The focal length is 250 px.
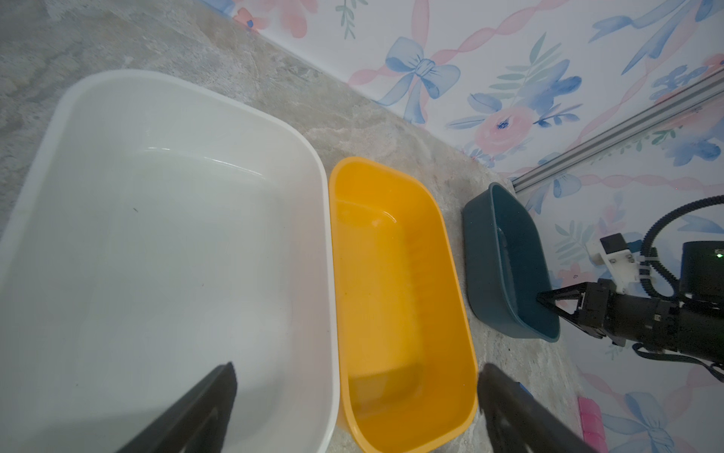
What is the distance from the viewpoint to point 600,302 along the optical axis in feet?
1.133

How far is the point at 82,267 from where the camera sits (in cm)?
16.4

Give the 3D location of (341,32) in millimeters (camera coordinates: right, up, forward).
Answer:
(-22, 273, 370)

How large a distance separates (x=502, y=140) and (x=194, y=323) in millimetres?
685

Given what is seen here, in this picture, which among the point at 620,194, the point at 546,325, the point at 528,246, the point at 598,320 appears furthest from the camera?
the point at 620,194

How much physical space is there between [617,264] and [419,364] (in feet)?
1.106

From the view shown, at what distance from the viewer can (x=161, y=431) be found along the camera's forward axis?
0.205 ft

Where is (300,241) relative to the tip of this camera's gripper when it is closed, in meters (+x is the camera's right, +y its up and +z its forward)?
(-0.049, 0.043, 0.131)

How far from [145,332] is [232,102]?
16.7 cm

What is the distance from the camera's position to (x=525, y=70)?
1.485ft

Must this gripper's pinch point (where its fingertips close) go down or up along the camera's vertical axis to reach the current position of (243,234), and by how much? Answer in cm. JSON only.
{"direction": "up", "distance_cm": 4.8}

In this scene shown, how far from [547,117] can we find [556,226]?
284mm

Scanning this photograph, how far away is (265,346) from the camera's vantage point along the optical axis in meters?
0.209

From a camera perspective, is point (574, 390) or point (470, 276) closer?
point (470, 276)

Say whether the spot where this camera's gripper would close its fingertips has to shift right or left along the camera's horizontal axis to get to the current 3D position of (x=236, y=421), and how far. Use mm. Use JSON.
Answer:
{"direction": "left", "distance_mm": 86}

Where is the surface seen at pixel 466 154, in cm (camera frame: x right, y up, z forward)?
(25.9, 16.9, 59.5)

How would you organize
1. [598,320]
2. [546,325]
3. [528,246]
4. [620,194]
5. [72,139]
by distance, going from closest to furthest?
[72,139] → [598,320] → [546,325] → [528,246] → [620,194]

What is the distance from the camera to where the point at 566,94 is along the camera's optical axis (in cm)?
50.6

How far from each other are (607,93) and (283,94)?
0.637 meters

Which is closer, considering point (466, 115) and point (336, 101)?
point (336, 101)

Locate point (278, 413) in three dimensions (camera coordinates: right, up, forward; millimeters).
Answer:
(-58, -126, 189)

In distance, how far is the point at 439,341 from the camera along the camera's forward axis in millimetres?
284

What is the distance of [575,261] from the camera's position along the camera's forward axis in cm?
63.9

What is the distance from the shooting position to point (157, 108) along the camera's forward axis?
185 mm

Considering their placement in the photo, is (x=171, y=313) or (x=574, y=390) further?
(x=574, y=390)

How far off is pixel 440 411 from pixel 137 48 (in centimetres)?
42.9

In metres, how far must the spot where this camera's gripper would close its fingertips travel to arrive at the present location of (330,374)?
0.083
